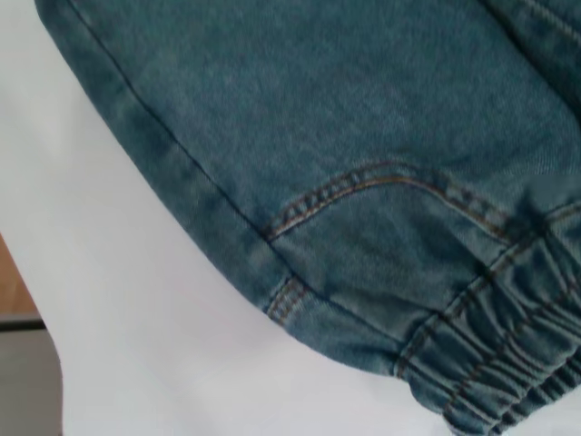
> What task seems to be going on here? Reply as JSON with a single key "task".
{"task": "handling or folding a garment laid out on a white surface"}
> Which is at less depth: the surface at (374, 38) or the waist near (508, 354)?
the waist near (508, 354)
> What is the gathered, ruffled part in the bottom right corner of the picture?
It is the elastic band of a denim garment.
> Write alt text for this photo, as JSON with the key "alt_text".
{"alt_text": "Close-up of blue denim clothing with a gathered elastic band, lying on a white surface"}
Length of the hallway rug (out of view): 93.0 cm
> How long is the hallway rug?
The hallway rug is 93.0 cm long.
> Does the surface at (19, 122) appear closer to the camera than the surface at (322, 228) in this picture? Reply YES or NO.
NO
